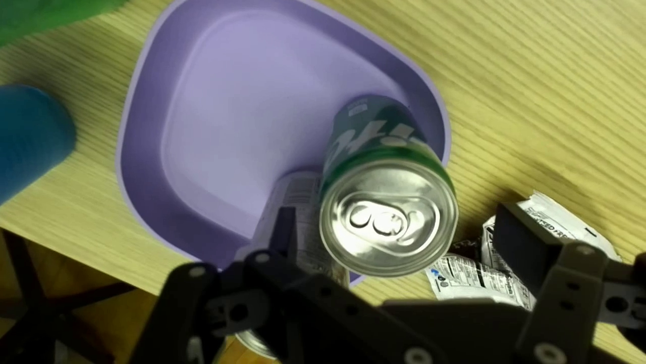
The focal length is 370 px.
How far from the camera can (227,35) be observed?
217mm

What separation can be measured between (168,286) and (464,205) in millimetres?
214

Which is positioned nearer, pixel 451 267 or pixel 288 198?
pixel 288 198

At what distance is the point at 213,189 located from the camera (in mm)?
262

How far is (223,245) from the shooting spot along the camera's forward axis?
26.7cm

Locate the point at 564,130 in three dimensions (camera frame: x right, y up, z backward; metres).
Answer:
(0.151, 0.030, -0.234)

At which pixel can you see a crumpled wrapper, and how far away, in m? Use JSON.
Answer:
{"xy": [479, 283], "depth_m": 0.236}

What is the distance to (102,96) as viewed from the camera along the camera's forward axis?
0.791 ft

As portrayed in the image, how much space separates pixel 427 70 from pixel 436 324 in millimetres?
173

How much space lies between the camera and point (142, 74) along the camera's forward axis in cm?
20.5

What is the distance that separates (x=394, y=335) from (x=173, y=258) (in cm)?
26.2

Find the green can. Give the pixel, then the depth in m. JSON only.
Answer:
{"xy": [373, 134], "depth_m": 0.155}

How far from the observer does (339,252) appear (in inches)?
5.92

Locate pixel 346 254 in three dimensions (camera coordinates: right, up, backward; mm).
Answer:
(8, -31, -150)

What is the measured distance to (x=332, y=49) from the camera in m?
0.216

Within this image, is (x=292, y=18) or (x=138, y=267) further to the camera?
(x=138, y=267)

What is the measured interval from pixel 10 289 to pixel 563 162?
1683 millimetres

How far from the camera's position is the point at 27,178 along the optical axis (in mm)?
215

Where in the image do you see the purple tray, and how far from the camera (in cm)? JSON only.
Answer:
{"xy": [227, 101], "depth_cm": 23.5}
